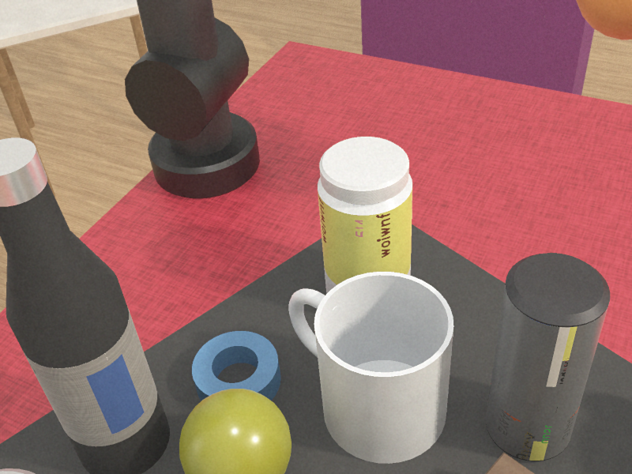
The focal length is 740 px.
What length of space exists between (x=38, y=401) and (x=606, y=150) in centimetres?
53.0

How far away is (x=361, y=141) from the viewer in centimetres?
50.8

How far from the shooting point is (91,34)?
266.1cm

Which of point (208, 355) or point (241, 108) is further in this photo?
point (241, 108)

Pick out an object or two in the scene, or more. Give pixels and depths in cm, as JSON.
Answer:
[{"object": "bottle", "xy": [75, 326], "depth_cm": 37.9}, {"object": "ball", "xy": [235, 435], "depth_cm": 41.6}, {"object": "mug", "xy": [380, 341], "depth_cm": 50.9}]

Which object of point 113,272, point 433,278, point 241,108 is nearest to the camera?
point 113,272

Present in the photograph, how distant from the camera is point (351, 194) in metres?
0.475

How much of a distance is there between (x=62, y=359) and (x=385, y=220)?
0.712ft

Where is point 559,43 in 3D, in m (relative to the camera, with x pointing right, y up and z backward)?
(0.580, 0.459, -1.771)

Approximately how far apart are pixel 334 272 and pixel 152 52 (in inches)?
9.53

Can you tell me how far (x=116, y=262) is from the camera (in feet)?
2.042

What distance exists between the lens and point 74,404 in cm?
41.5

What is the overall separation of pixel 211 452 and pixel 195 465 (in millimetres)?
14

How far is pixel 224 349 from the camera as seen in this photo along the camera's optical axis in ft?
1.708

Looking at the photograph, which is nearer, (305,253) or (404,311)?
(404,311)

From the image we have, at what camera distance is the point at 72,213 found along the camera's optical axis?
1.910 metres

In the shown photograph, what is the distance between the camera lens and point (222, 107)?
2.143 feet

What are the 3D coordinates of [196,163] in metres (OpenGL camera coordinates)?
(-0.106, 0.065, -0.659)
